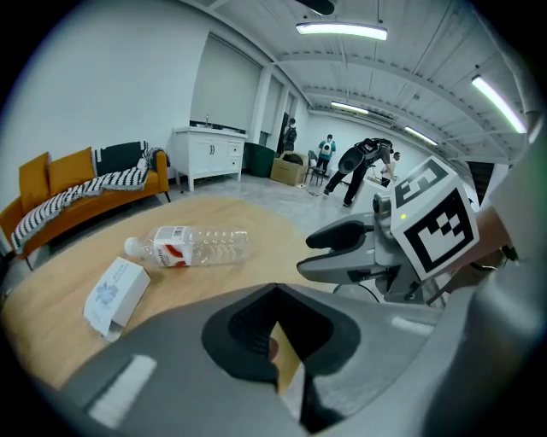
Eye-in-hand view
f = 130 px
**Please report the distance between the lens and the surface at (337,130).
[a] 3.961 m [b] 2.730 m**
[a] 3.961 m

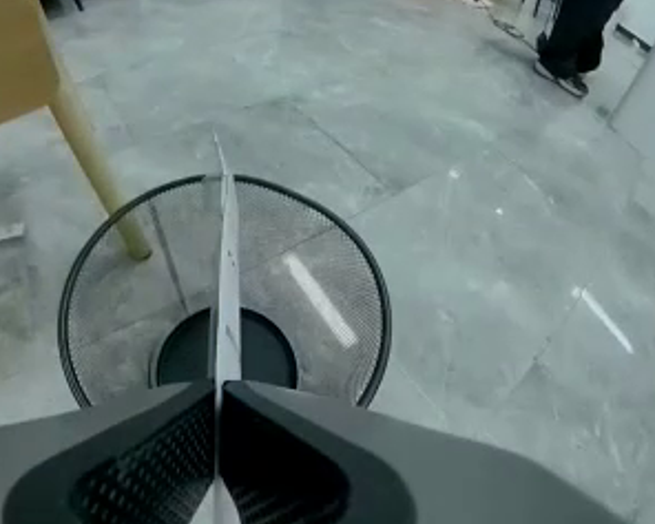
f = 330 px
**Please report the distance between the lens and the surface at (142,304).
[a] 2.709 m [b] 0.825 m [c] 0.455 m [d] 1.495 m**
[c] 0.455 m

